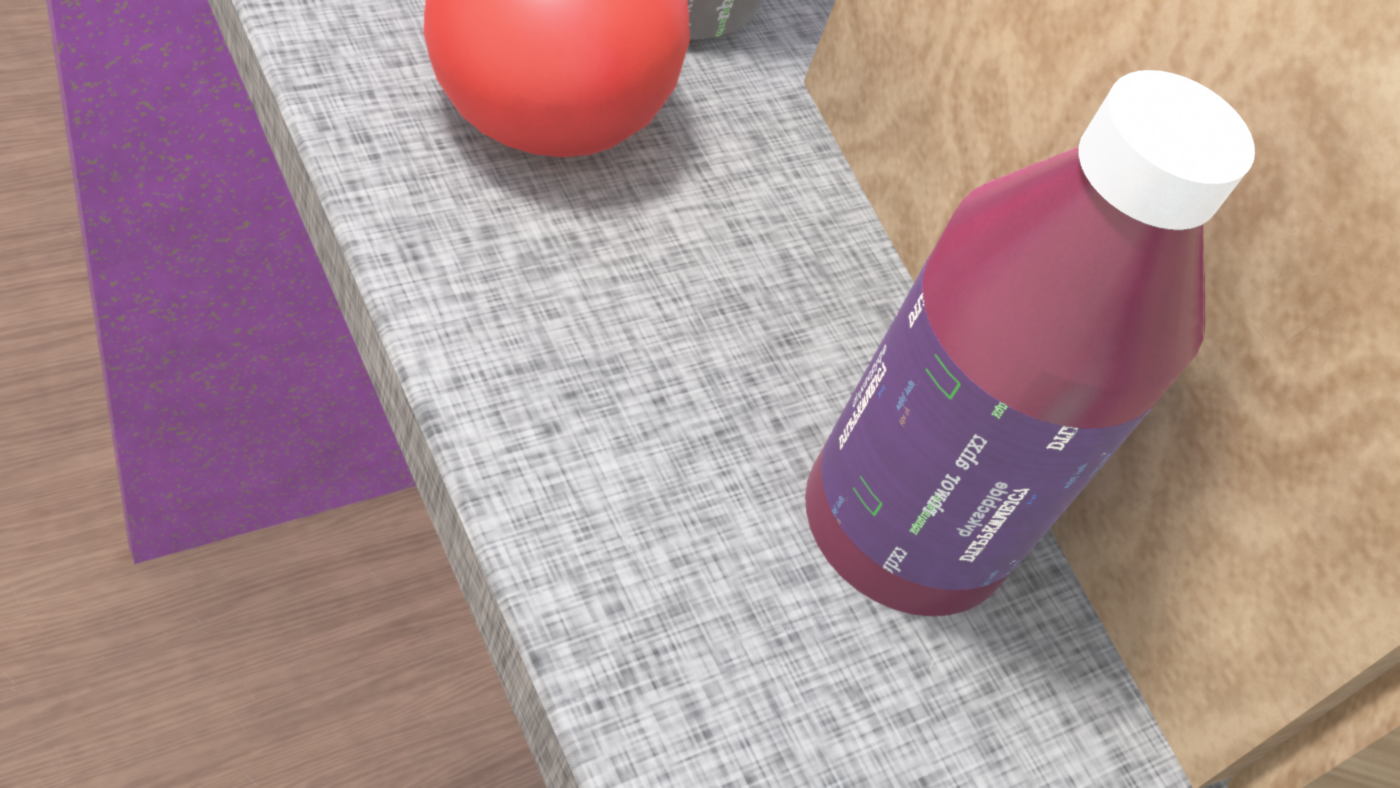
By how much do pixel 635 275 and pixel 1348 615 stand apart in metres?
0.209

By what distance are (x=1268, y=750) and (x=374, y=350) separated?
0.254 meters

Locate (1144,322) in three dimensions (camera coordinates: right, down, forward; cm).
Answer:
(8.9, -1.4, 29.0)

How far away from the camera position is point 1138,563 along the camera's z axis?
1.214 feet

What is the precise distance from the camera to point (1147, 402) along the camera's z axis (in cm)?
30.7

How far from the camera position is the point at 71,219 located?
4.985 ft

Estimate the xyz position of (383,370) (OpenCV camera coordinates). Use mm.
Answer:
(-86, -6, 394)

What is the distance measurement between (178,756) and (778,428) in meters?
0.994

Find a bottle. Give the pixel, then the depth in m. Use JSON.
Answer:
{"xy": [1027, 351], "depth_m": 0.294}

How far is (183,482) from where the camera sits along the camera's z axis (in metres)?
1.244

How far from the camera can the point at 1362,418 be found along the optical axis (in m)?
0.298

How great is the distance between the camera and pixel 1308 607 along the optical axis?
1.049ft

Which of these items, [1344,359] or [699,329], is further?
[699,329]

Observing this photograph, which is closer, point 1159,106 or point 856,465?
point 1159,106

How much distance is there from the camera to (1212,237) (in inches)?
12.92

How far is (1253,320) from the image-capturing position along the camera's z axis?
0.321 m

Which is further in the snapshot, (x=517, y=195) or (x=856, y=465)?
(x=517, y=195)

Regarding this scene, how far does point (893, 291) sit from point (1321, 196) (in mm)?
159
